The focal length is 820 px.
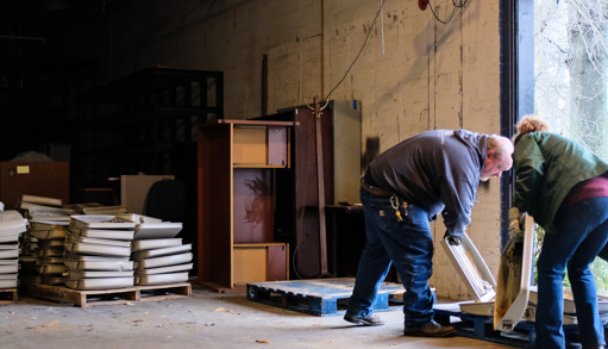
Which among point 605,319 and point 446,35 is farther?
point 446,35

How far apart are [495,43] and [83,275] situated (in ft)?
13.9

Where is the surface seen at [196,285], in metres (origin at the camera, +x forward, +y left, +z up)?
(8.87, 1.17, -1.21)

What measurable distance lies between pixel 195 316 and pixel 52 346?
154cm

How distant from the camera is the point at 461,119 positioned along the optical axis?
304 inches

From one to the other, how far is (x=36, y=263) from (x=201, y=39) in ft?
19.7

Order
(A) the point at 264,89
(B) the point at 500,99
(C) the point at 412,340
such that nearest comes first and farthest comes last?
(C) the point at 412,340 → (B) the point at 500,99 → (A) the point at 264,89

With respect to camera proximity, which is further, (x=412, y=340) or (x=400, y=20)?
(x=400, y=20)

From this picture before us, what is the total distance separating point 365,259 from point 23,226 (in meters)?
3.46

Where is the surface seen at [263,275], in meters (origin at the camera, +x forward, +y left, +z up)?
(8.51, 0.42, -1.06)

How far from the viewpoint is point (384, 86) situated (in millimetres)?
8746

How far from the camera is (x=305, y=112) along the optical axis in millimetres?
8711

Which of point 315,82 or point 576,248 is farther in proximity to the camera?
point 315,82

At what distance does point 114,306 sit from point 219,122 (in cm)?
217

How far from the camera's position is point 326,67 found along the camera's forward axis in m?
9.76

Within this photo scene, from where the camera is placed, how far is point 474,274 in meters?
5.81

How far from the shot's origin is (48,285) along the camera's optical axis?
7788 millimetres

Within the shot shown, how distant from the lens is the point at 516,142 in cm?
499

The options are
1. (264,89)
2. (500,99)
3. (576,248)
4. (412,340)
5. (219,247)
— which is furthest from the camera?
(264,89)

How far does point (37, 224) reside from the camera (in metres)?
8.01

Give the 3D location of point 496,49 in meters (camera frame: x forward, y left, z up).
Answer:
(7.33, -1.70, 1.10)

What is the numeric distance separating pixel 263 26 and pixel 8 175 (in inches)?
154

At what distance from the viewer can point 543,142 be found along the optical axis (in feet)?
16.1
